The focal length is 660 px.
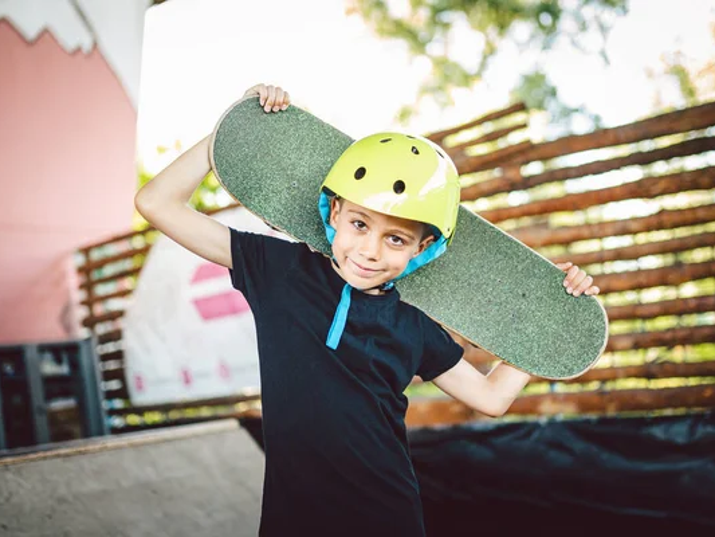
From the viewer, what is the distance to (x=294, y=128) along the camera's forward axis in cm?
172

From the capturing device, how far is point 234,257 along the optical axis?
149 cm

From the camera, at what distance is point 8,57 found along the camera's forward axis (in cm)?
447

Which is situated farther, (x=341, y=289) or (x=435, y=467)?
(x=435, y=467)

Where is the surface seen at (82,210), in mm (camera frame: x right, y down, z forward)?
(-2399, -509, 5737)

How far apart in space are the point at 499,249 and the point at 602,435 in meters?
1.52

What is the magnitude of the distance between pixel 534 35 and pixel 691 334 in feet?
24.6

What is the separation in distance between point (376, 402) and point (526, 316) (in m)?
0.60

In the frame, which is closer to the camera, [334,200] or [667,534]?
[334,200]

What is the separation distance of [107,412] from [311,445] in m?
5.25

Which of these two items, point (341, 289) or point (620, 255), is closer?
point (341, 289)

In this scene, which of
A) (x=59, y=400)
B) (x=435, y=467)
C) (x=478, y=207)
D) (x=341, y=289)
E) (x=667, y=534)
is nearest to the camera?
(x=341, y=289)

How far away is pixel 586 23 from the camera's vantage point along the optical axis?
8.32 meters

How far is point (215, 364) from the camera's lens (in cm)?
501

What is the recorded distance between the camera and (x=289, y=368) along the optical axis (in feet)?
4.64

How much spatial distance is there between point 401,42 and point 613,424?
8.84 metres

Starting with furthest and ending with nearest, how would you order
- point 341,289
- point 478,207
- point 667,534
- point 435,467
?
point 478,207
point 435,467
point 667,534
point 341,289

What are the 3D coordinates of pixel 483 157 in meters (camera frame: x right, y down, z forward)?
(0.75, -0.66, 3.91)

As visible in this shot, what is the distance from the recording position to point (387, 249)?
4.59 ft

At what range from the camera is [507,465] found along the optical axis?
3093mm

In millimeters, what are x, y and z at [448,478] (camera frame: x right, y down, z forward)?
(450, 1036, 3228)

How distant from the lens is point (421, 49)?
10.6m

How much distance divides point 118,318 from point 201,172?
16.5 ft
